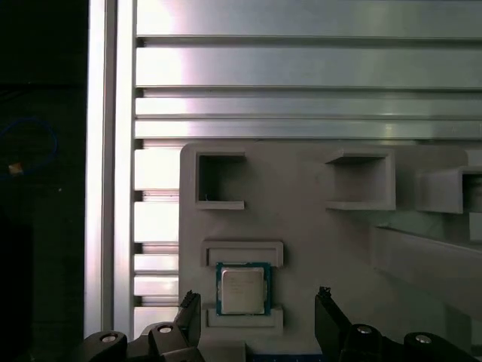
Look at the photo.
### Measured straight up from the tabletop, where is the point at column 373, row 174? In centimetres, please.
2.5

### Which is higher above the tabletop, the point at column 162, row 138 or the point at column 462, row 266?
point at column 462, row 266

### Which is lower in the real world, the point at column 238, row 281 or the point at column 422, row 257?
point at column 238, row 281

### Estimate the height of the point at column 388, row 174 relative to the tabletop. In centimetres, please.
4.2

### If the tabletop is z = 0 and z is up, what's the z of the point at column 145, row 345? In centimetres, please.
12.0

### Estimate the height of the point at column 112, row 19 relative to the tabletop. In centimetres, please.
0.0

